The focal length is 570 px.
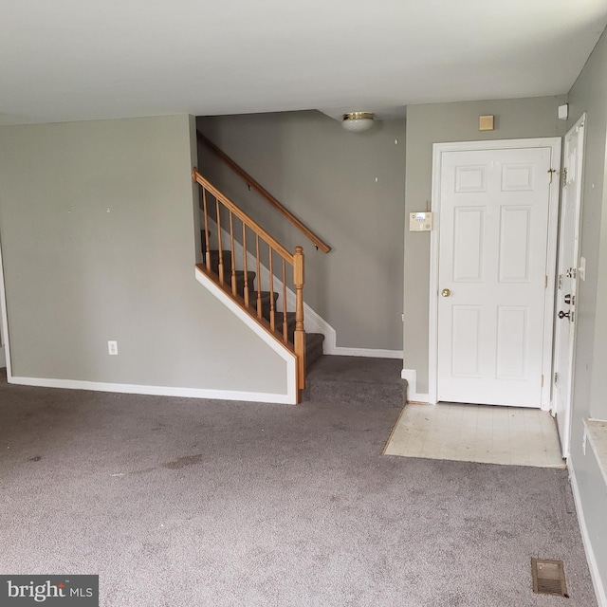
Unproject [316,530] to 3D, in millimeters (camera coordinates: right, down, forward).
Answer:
(57, 1010, 2531)

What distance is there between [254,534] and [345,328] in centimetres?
278

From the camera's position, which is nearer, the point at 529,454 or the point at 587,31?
the point at 587,31

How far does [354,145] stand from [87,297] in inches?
101

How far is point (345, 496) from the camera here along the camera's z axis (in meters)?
2.84

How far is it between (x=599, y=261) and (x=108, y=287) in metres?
3.60

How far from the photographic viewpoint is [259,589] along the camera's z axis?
2141 mm

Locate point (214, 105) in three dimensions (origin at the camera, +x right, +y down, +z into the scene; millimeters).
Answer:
(-614, -1369, 3939)

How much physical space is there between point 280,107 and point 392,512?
110 inches

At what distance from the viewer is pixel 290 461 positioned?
129 inches

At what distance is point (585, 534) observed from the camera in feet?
7.74

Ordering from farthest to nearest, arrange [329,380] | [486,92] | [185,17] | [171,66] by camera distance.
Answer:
[329,380], [486,92], [171,66], [185,17]

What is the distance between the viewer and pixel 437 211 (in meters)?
4.00

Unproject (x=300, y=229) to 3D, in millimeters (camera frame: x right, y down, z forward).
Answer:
(-29, -650, 5031)

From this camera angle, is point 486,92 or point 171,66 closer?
point 171,66

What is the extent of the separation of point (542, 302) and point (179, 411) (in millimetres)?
2687

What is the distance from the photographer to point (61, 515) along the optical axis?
8.84 ft

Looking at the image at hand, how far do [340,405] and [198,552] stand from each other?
1989 mm

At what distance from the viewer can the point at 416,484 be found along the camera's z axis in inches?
116

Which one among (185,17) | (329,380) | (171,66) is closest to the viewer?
(185,17)

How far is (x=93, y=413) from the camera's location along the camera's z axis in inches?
163

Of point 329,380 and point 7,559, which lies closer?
point 7,559

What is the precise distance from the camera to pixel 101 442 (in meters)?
3.61
